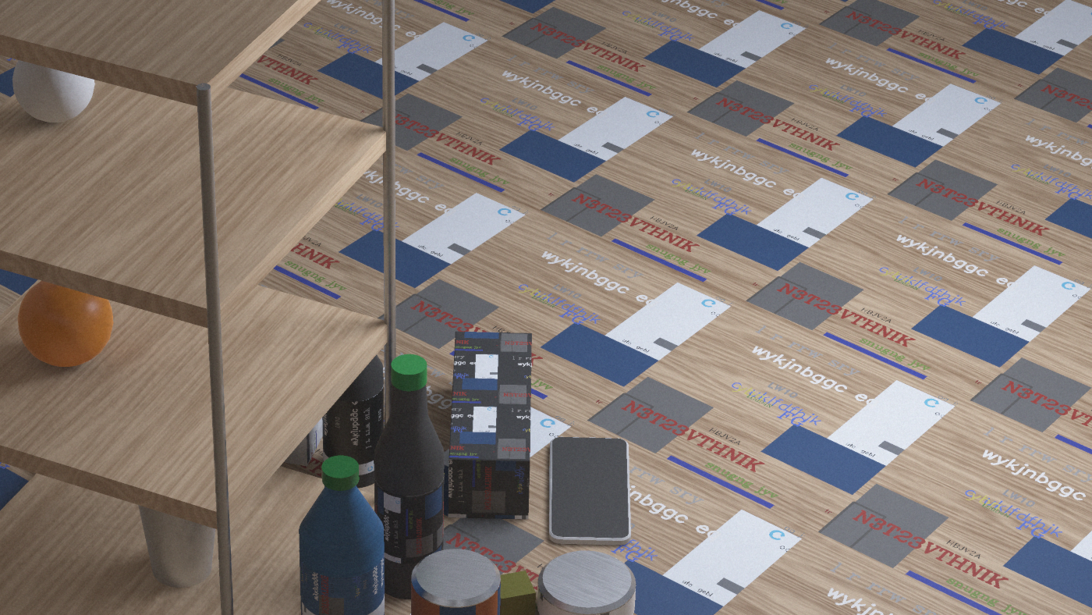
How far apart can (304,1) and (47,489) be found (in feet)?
2.115

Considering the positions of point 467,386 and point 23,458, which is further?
point 467,386

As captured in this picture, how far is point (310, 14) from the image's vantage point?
347.6 cm

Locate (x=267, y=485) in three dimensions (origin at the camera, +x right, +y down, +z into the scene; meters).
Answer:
(-0.253, 0.161, 2.713)

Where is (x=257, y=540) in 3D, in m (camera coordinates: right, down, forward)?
(-0.256, 0.206, 2.647)

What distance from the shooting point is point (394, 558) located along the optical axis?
8.499 ft

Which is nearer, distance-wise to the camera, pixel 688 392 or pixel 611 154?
pixel 688 392

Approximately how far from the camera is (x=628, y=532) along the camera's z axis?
2.685 meters

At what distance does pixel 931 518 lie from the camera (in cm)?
272.6

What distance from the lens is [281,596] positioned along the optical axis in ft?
8.480

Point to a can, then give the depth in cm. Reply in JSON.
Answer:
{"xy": [586, 585], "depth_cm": 258.0}

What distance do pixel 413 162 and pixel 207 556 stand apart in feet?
2.436

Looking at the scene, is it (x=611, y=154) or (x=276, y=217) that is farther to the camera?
(x=611, y=154)

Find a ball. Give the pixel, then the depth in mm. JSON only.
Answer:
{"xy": [51, 92], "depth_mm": 2432}

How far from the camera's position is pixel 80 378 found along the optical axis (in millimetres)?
2511

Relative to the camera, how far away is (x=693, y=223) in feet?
10.256

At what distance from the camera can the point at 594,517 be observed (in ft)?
8.866

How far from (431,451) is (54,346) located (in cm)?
32.9

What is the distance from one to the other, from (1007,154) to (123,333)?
44.24 inches
